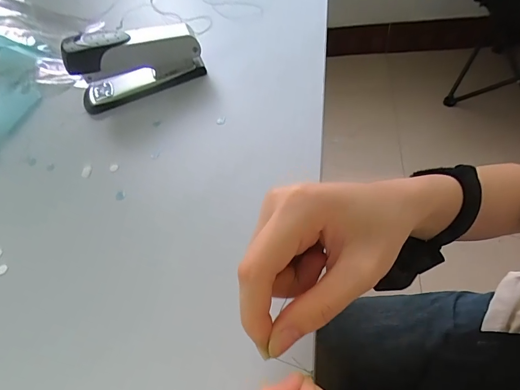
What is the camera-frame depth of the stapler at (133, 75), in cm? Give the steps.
Edge pixels: (68, 74), (194, 33)
Real size parallel to the image plane: about 12.6 cm
Size in the image = sqrt((194 - 68)^2 + (74 - 33)^2) = 133 px
Focal length: about 350 px
Distance = focal length * real size / size in the image = 350 * 12.6 / 133 = 33.2 cm
